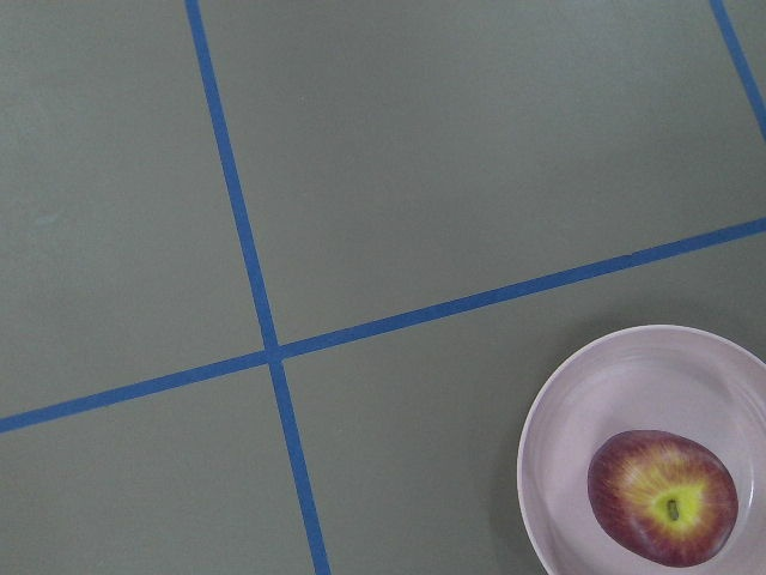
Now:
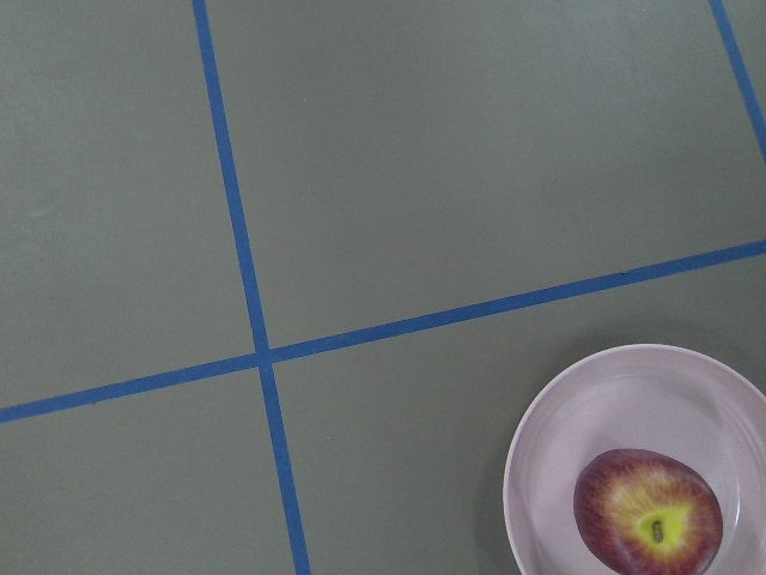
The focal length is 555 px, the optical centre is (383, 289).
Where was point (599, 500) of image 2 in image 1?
[613, 481]
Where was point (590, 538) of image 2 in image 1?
[606, 519]
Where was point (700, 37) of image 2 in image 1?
[694, 18]
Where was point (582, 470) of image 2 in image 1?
[594, 452]
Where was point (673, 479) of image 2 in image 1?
[686, 458]
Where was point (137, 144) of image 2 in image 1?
[138, 148]
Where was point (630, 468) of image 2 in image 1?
[642, 449]
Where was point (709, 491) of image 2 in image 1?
[722, 468]
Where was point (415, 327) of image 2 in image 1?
[423, 318]
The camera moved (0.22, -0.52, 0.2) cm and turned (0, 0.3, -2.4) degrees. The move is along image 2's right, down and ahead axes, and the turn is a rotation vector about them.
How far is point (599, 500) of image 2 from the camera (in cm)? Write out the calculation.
In image 1: (613, 481)
Lens distortion: small
Corrected for the turn = (613, 481) rotated by (0, -0.3, 2.4) degrees = (601, 490)
Parallax in y = 490 - 500 = -10 px
Pixels from centre = 490 - 289 = 201 px
Depth = (focal length * move down - pixels from centre * move ahead) / parallax = (555 * (-0.52) - 201 * 0.2) / (-10) = (-288.6 - 40.2) / (-10) = -328.8 / (-10) = 32.9 cm
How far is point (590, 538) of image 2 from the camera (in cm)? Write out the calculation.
In image 1: (606, 519)
Lens distortion: small
Corrected for the turn = (606, 519) rotated by (0, -0.3, 2.4) degrees = (593, 528)
Parallax in y = 528 - 538 = -10 px
Pixels from centre = 528 - 289 = 239 px
Depth = (focal length * move down - pixels from centre * move ahead) / parallax = (555 * (-0.52) - 239 * 0.2) / (-10) = (-288.6 - 47.8) / (-10) = -336.4 / (-10) = 33.6 cm
